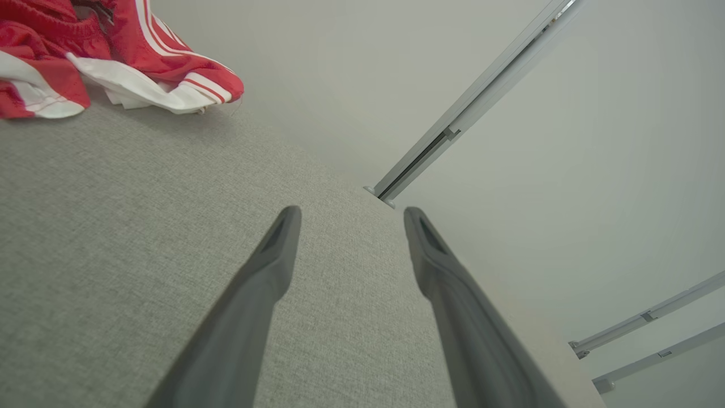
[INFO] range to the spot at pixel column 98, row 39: 23.9 centimeters.
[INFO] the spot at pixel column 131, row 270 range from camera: 16.6 centimeters.
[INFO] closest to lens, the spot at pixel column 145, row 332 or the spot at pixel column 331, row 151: The spot at pixel column 145, row 332.
